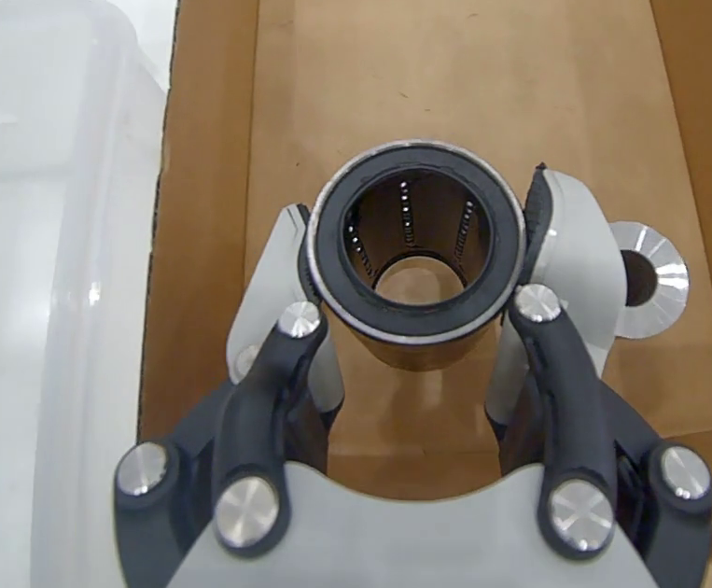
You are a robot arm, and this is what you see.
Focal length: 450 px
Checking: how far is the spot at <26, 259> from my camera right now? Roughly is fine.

Approx. 9 in.

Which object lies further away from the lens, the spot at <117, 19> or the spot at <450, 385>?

The spot at <450, 385>.

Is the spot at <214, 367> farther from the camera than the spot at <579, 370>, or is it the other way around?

The spot at <214, 367>.

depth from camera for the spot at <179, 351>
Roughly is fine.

Approx. 6 in.

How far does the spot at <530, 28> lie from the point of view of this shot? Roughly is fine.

Approx. 8 in.

